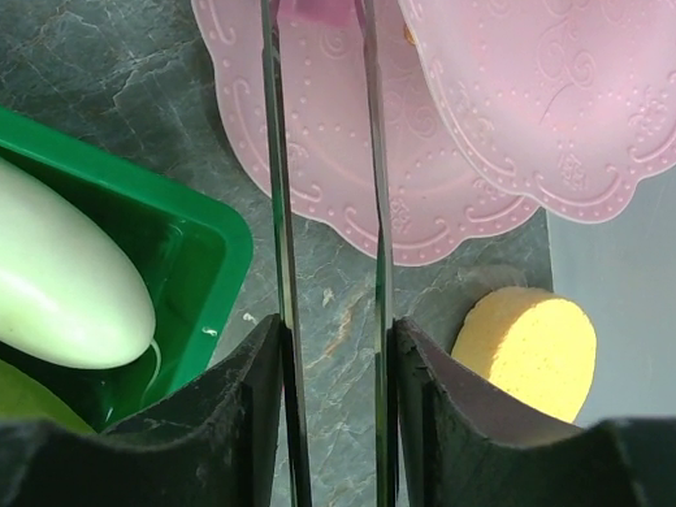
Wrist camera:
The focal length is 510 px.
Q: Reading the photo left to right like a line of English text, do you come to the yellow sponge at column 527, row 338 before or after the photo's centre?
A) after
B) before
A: A)
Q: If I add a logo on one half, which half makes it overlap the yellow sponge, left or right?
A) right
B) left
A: A)
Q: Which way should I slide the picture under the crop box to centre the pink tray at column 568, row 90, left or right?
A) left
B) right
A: A)
